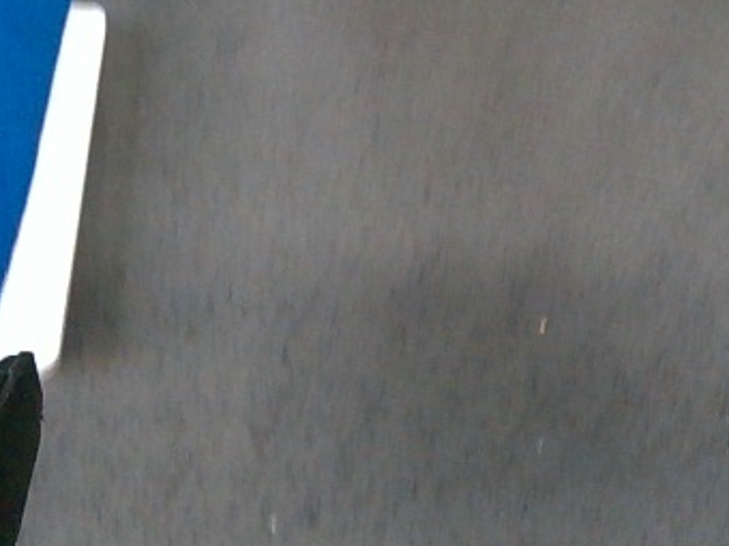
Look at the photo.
Q1. distance the spot at pixel (474, 219) and the point at (640, 476)
In millimeters, please.
A1. My estimate is 150 millimetres.

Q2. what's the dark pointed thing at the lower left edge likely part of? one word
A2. gripper

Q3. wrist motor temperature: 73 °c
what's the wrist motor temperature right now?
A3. the wrist motor is at 73 °c.

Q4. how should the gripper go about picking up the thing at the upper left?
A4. grip it gently by its edge

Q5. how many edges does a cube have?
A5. a cube has 12 edges.

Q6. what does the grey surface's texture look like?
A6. speckled with blurry dark streaks

